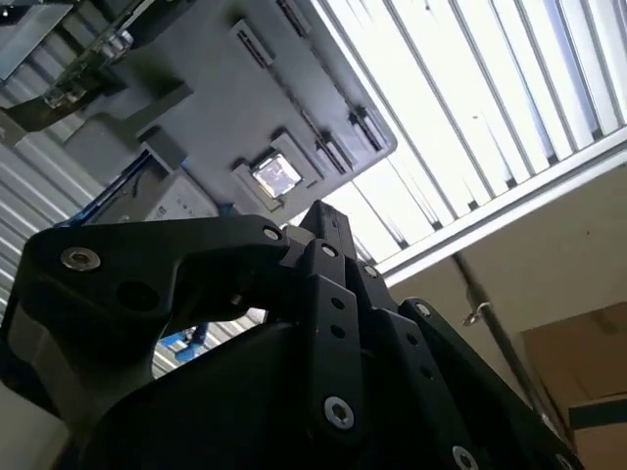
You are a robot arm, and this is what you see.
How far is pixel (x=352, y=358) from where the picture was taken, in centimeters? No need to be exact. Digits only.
8
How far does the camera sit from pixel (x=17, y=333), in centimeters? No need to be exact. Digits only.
7
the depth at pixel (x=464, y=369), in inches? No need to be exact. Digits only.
4
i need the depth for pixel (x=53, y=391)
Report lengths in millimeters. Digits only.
67
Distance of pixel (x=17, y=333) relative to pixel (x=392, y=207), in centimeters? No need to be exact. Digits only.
34
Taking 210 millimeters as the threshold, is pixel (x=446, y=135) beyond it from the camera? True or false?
True.
